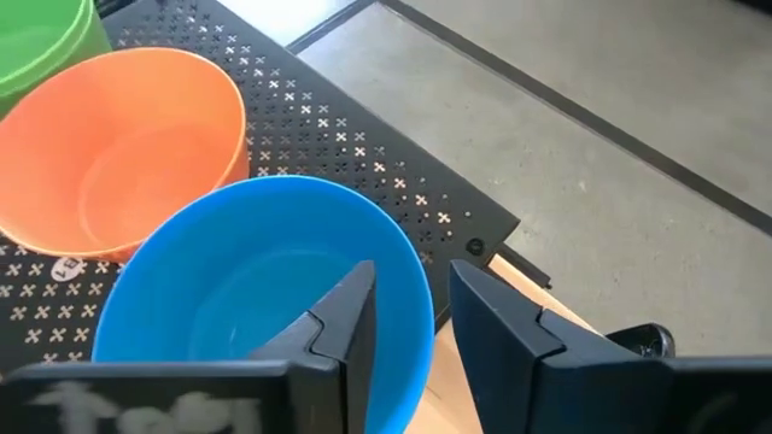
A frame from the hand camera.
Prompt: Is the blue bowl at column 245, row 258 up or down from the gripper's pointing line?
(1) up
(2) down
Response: 2

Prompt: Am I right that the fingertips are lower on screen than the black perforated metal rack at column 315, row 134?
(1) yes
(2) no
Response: 1

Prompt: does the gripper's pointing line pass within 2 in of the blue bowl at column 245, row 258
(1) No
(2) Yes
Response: 1

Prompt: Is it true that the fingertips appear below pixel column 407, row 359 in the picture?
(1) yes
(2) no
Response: 2

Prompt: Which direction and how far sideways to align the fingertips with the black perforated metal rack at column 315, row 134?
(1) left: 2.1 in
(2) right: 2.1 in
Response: 1

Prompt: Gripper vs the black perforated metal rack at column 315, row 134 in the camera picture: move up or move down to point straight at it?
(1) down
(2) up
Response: 2

